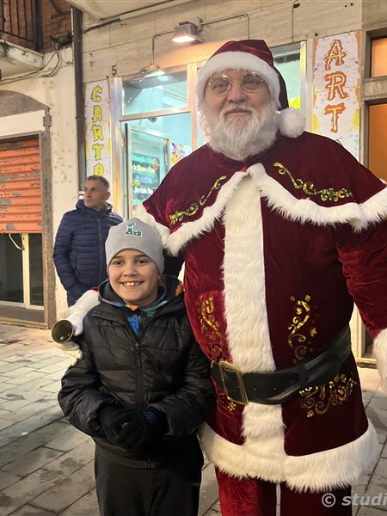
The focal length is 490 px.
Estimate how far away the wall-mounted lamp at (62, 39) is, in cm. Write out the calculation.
Opposite edges: (49, 40), (72, 35)
Physical size ≈ 35.3 cm
Size in the image = √((72 - 49)² + (40 - 35)²) = 24 px
Depth = focal length · physical size / size in the image = 490 · 35.3 / 24 = 720.7 cm
